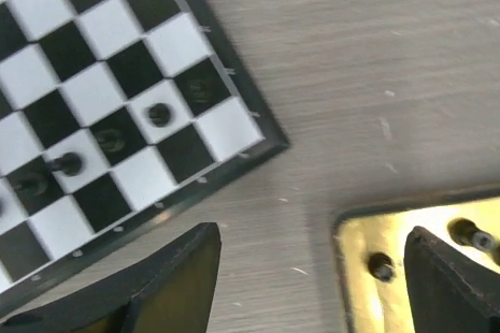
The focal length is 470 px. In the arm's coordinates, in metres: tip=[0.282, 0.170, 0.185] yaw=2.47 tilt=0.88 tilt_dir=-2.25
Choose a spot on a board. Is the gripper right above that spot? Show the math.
Board: pixel (46, 34)
Going straight down, the gripper lands at: (312, 208)
Gap right in the picture ≈ -0.170 m
Gap up in the picture ≈ 0.114 m
Picture right, in the arm's axes = (cos(yaw), sin(yaw)) = (cos(2.47), sin(2.47)) = (-0.783, 0.622)
Picture up, in the arm's axes = (-sin(yaw), cos(yaw)) = (-0.622, -0.783)
Move = gap right · picture right + gap up · picture up = -0.170 · (-0.783, 0.622) + 0.114 · (-0.622, -0.783) = (0.062, -0.195) m
Target = tip + move = (0.282, 0.170) + (0.062, -0.195) = (0.344, -0.025) m
Length of the move = √(0.062² + (-0.195)²) = 0.205 m
Lined up (within 0.02 m)? 0.205 ≥ 0.02, so no
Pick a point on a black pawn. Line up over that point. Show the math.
Black pawn: pixel (68, 163)
Going straight down, the gripper lands at: (312, 208)
Gap right in the picture ≈ -0.156 m
Gap up in the picture ≈ 0.031 m
Picture right, in the arm's axes = (cos(yaw), sin(yaw)) = (cos(2.47), sin(2.47)) = (-0.783, 0.622)
Picture up, in the arm's axes = (-sin(yaw), cos(yaw)) = (-0.622, -0.783)
Move = gap right · picture right + gap up · picture up = -0.156 · (-0.783, 0.622) + 0.031 · (-0.622, -0.783) = (0.103, -0.121) m
Target = tip + move = (0.282, 0.170) + (0.103, -0.121) = (0.385, 0.049) m
Length of the move = √(0.103² + (-0.121)²) = 0.159 m
Lined up before moving (within 0.02 m)? 0.159 ≥ 0.02, so no
